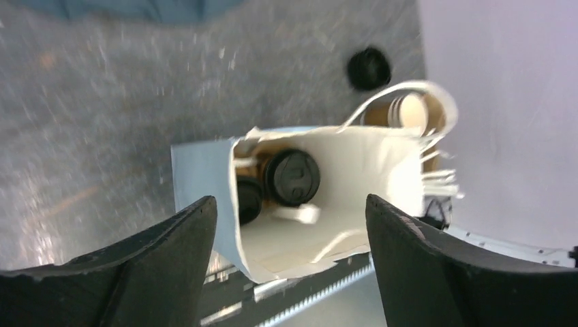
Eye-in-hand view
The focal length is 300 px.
Would you say the spot at pixel (18, 25) lies more than 100 millimeters from where the camera is? Reply YES or NO.

YES

How far does the spot at pixel (80, 189) lie from the point of view of this shot? No need to be exact.

376 millimeters

Camera distance of the spot at pixel (335, 184)? No need to be exact.

440 millimeters

depth from camera for the spot at pixel (55, 213)
No need to be exact.

362 millimeters

Check whether the spot at pixel (353, 88) lies at a greater depth than the spot at pixel (0, 111). Reply YES or NO.

YES

So how far away from us is the spot at pixel (112, 28) in this picture? No need to be exact.

400 millimeters

